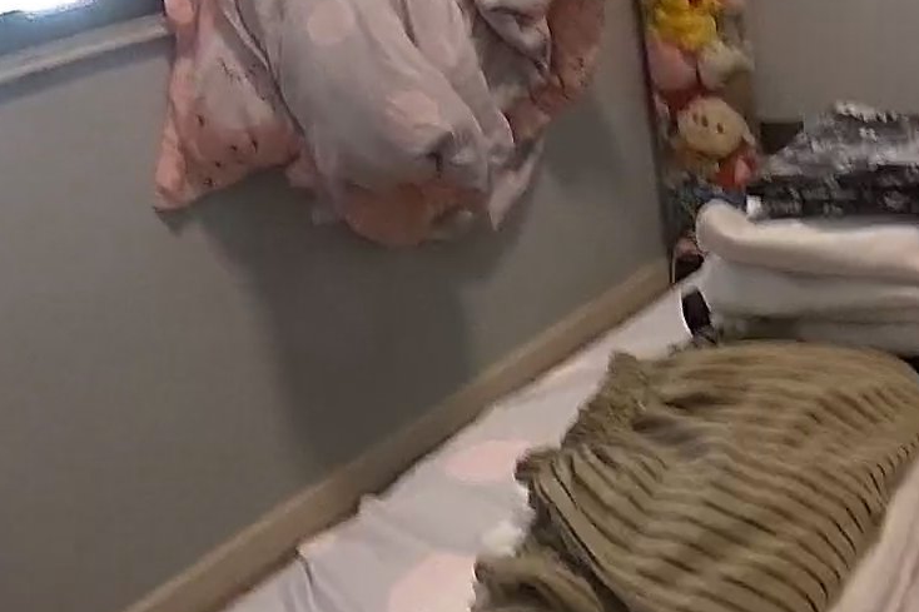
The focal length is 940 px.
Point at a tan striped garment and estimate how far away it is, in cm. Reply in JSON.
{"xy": [714, 491], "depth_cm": 46.1}
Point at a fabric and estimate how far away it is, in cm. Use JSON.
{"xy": [860, 158], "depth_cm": 64.5}
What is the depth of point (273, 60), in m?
1.187
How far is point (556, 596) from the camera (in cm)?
44.6
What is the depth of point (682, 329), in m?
0.905
